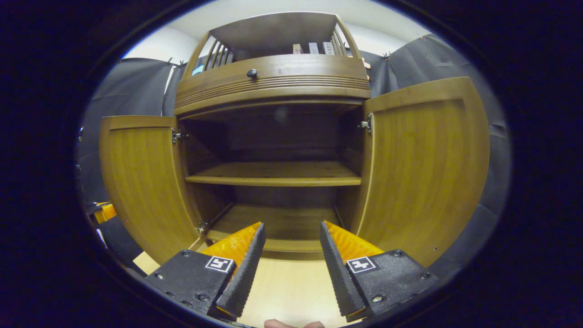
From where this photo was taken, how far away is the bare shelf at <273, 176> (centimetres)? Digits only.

42

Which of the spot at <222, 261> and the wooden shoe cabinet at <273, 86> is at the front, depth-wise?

spot at <222, 261>

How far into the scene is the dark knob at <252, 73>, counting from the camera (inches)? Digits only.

11

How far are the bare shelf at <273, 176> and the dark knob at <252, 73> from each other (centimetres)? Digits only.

32

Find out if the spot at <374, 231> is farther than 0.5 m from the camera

No

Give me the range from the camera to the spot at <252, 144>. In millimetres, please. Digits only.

641

